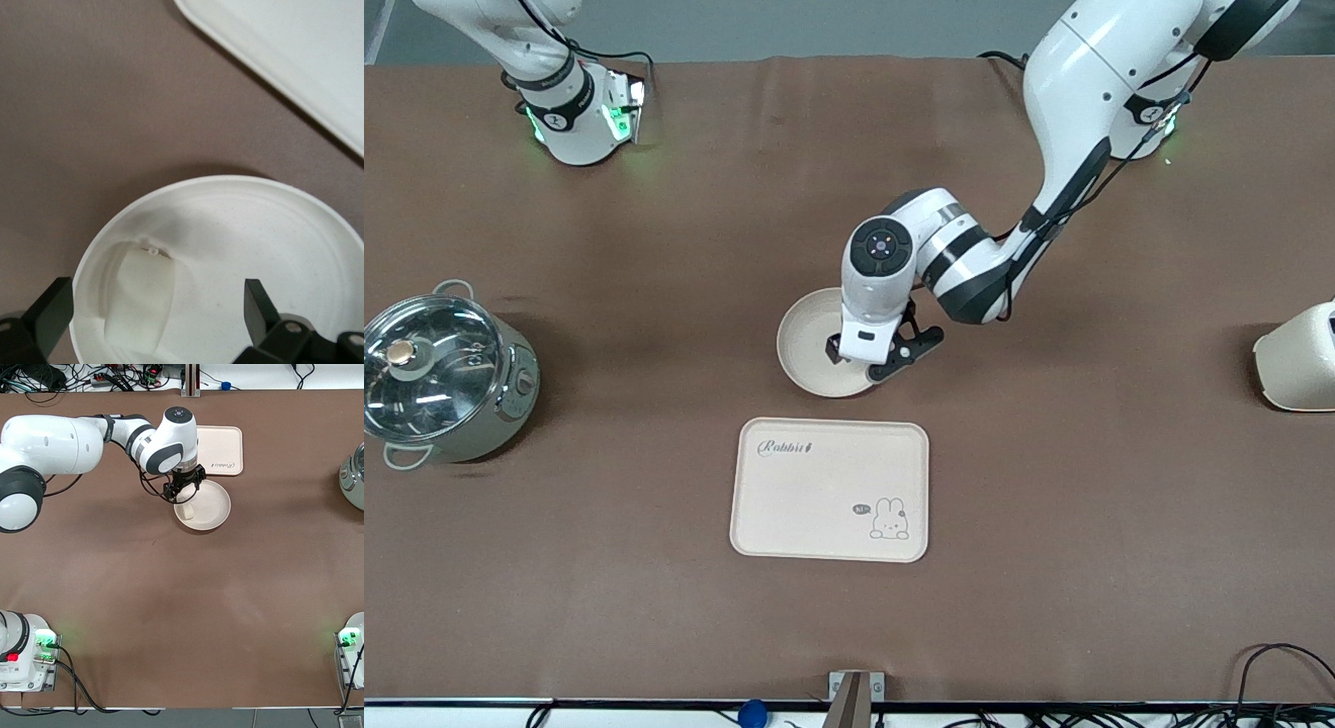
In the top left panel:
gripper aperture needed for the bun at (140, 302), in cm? 3.6 cm
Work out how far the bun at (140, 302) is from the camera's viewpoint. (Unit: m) 0.173 m
